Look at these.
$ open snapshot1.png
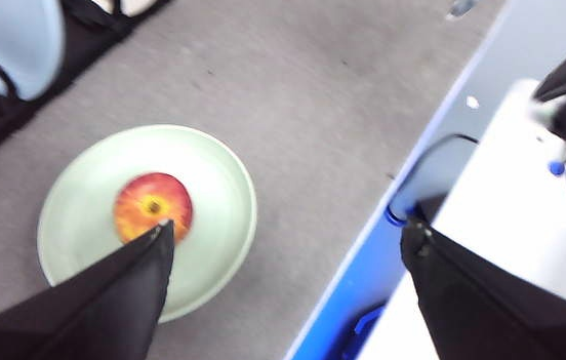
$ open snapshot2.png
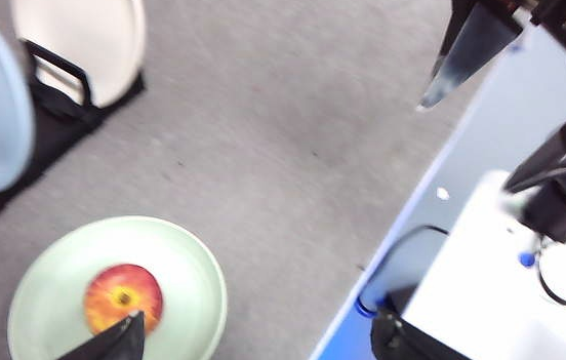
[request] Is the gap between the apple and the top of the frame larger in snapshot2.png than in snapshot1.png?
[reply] yes
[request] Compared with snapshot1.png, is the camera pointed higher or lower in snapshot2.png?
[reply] higher
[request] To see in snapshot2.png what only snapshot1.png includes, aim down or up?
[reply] down
